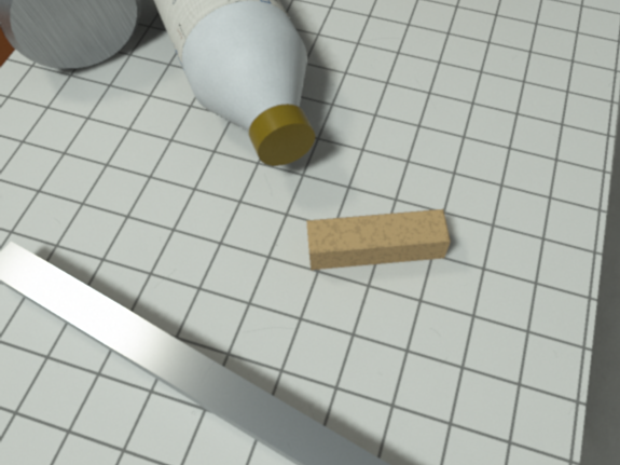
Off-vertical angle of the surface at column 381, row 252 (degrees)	0
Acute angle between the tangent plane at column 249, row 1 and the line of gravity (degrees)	73
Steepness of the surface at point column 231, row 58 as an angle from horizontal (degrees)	37
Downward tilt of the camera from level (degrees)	61
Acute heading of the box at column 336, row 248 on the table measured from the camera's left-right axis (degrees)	4
